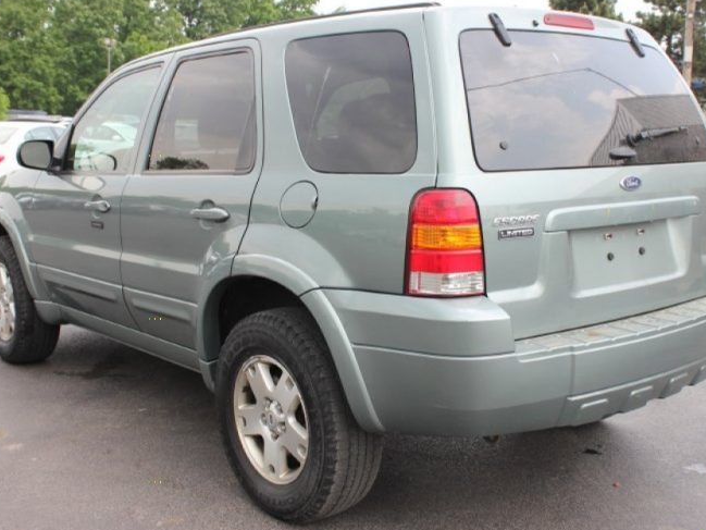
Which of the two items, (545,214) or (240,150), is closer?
(545,214)

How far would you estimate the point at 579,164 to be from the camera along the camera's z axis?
2.86 m

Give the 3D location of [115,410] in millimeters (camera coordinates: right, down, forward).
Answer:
(-1316, 809, 4373)

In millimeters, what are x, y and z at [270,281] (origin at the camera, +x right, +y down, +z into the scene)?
(-333, 66, 3167)

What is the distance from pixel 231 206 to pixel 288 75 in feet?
1.92

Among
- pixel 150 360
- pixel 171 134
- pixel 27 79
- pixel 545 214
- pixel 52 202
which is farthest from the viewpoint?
pixel 27 79

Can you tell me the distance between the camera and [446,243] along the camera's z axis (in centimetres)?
256

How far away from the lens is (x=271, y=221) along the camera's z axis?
3068 millimetres

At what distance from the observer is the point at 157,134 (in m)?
3.89

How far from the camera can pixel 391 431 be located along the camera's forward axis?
9.06 ft

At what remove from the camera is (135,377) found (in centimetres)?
500

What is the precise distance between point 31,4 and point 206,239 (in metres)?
55.6

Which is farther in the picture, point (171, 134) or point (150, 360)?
point (150, 360)

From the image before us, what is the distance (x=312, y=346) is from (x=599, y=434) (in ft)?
6.24

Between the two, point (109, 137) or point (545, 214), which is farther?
point (109, 137)

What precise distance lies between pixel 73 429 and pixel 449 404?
7.69ft

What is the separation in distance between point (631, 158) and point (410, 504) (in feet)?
5.46

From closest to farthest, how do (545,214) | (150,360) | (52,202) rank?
(545,214)
(52,202)
(150,360)

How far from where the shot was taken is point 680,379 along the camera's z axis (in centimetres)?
302

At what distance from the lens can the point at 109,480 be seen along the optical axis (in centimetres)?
348

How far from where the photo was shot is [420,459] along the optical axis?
372 cm

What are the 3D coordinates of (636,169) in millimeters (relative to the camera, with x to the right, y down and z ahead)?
(1099, -371, 3014)

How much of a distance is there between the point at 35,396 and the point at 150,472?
1406 millimetres
